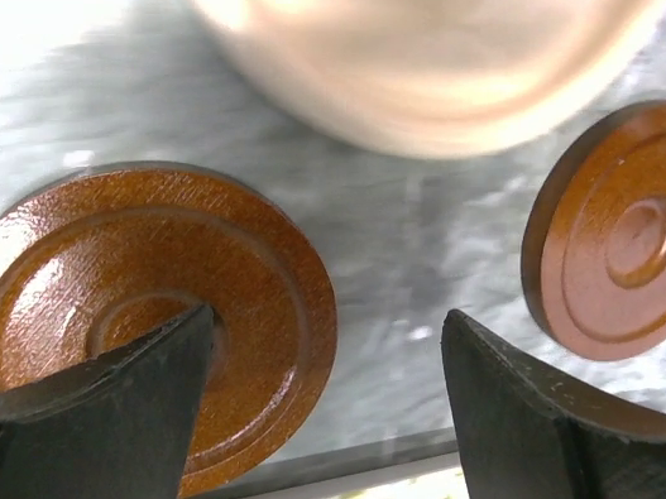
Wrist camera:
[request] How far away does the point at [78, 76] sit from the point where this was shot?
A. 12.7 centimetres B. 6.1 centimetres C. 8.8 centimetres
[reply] A.
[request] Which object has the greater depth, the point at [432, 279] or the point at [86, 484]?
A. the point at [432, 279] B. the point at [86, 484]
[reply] A.
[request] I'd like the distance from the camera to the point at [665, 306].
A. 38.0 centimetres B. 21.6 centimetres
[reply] B.
